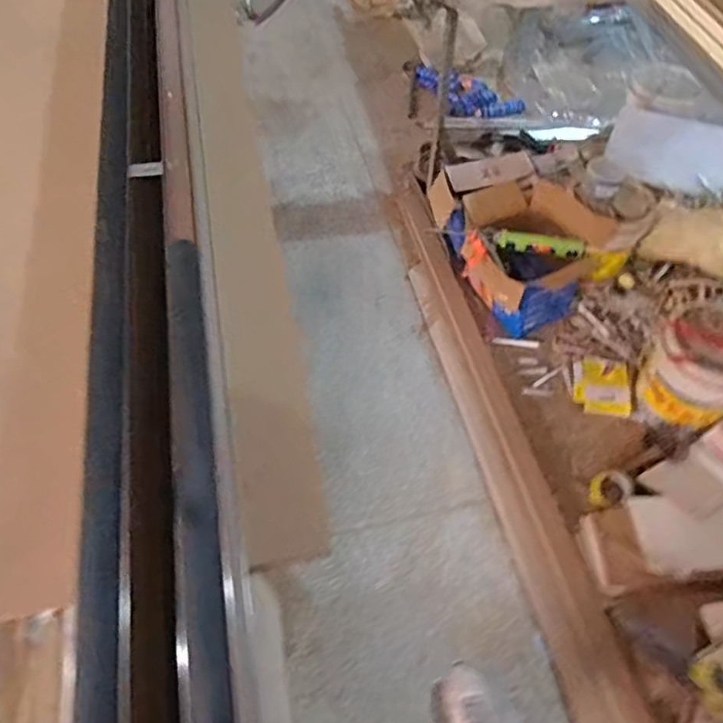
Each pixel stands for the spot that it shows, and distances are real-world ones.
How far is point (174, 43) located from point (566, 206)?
4.317 ft

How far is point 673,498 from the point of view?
153.7cm

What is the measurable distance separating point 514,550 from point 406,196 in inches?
49.60

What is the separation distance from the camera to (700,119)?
2060 millimetres

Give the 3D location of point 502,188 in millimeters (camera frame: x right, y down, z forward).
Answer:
(425, -520, 1839)

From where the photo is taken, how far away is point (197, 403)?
478 millimetres

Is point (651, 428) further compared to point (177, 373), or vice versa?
point (651, 428)

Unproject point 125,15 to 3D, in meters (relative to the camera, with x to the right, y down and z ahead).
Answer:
(-0.326, -0.478, 0.844)

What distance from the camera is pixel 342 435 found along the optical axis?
1715mm

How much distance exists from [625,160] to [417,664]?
1.82 meters

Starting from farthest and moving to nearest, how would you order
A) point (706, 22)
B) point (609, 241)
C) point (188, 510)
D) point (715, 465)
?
point (609, 241) → point (715, 465) → point (706, 22) → point (188, 510)

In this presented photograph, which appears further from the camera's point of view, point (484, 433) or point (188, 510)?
point (484, 433)

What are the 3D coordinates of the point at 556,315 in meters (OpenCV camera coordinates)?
(0.604, -0.143, 1.892)

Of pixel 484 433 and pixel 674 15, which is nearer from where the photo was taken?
pixel 674 15

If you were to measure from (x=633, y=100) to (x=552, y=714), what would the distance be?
1943mm

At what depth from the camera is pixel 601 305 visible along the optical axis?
6.656 ft

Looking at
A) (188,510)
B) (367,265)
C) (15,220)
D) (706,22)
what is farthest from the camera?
(367,265)

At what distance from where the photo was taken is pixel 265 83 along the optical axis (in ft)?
8.66

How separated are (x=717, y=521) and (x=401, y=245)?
123.3 cm

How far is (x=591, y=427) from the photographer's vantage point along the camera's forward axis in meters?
1.72

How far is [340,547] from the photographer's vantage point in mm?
1477

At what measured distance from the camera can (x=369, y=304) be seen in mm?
1952

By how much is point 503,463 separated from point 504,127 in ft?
5.09
